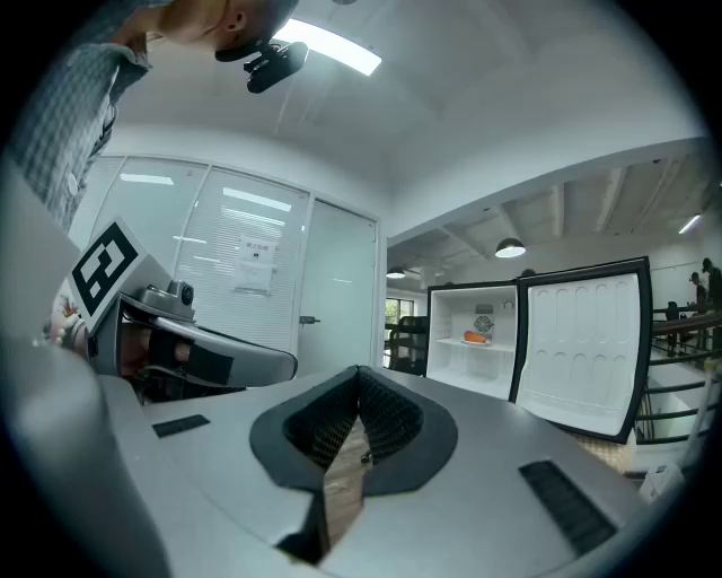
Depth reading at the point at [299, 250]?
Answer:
1.61 m
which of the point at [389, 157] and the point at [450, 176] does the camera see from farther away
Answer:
the point at [389, 157]
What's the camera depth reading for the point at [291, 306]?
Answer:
1.52 m
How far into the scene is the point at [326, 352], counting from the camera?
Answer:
1.67 m
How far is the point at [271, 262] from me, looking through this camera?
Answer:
1.45 m
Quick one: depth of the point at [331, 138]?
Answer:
1.95 m
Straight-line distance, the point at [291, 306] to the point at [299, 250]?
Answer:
0.55 m
